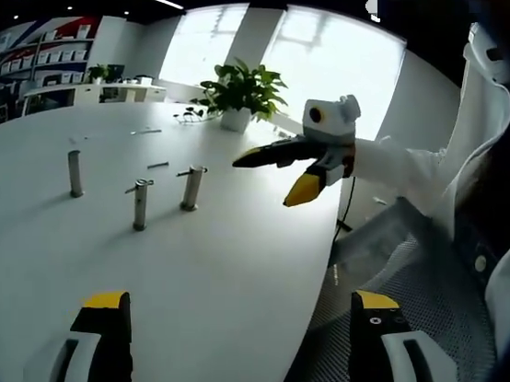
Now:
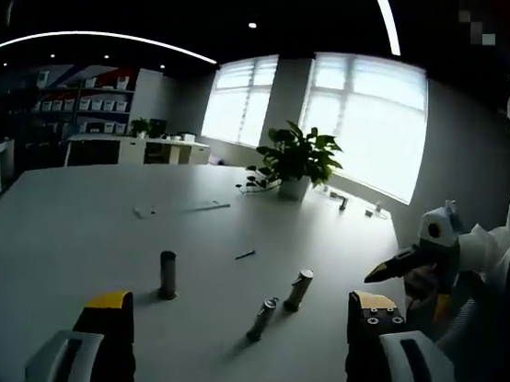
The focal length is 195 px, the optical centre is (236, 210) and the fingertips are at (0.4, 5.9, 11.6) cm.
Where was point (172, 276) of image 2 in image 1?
[76, 173]
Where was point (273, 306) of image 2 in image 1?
[143, 184]
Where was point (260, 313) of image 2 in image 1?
[134, 194]
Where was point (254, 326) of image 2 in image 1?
[135, 213]
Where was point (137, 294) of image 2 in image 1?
[52, 196]
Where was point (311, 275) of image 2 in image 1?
[201, 169]
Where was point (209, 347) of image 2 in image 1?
[95, 233]
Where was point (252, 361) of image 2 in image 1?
[130, 247]
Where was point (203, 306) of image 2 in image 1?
[103, 201]
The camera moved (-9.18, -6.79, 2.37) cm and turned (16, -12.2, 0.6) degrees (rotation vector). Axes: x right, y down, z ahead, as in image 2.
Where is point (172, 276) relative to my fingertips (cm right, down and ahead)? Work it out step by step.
Match in image 1: (76, 173)
Lens distortion: too large to triangulate
Depth ≈ 21.8 cm
Right of the camera ≈ -7.8 cm
Down from the camera ≈ 8.0 cm
Offset = (right, down, depth) − fingertips = (-7.8, 8.0, 21.8) − (0.4, 5.9, 11.6) = (-8.2, 2.1, 10.2) cm
Between the fingers? no
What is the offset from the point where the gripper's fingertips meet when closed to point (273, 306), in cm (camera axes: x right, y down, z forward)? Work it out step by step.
Match in image 1: (143, 184)
Lens distortion: too large to triangulate
Depth ≈ 17.6 cm
Right of the camera ≈ 3.7 cm
Down from the camera ≈ 9.7 cm
Offset = (right, down, depth) − fingertips = (3.7, 9.7, 17.6) − (0.4, 5.9, 11.6) = (3.3, 3.8, 6.0) cm
Between the fingers? no
